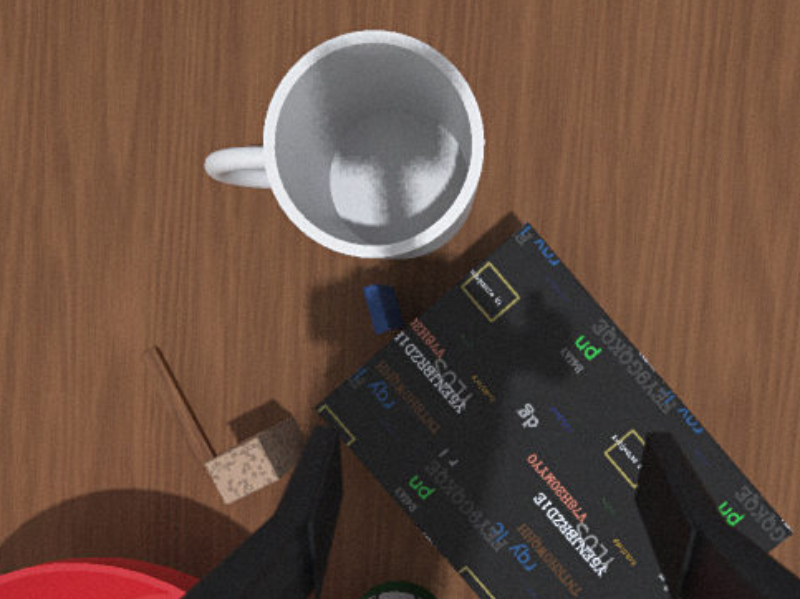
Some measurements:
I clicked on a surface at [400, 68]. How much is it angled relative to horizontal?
87°
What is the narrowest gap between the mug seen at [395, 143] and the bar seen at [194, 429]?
10.8 centimetres
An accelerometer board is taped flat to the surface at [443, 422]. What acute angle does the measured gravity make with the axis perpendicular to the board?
0°
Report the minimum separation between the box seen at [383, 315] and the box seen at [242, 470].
7.6 centimetres
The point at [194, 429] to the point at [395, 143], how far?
19.6 centimetres
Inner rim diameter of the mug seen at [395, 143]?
8.4 centimetres
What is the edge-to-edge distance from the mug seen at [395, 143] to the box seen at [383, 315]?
1.2 centimetres
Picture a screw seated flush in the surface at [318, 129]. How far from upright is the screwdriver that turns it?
87°
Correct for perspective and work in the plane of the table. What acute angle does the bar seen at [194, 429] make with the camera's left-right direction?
63°
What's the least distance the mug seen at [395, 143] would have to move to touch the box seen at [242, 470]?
9.9 centimetres
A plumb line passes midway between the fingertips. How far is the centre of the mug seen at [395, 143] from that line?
11.4 centimetres
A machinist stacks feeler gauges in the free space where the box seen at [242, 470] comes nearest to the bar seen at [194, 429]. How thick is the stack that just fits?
2.1 centimetres
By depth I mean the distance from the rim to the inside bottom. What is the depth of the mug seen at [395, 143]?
8.1 centimetres
